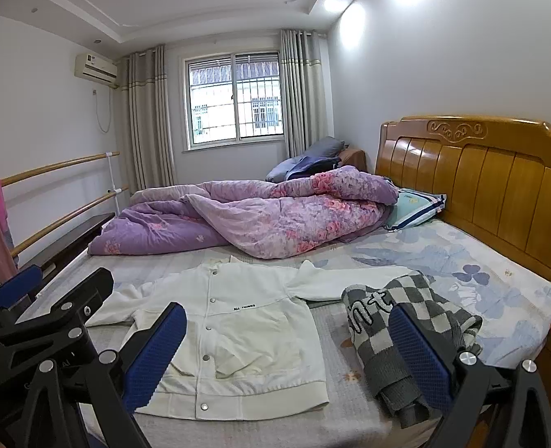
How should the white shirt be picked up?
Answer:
Pinch both shoulders, lift gently
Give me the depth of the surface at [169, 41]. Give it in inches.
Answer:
105.1 in
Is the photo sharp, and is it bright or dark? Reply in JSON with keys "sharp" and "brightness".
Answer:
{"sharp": true, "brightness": "bright"}
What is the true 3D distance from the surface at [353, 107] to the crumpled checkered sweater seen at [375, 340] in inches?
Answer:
112.6 in
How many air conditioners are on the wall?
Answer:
There is one air conditioner on the wall.
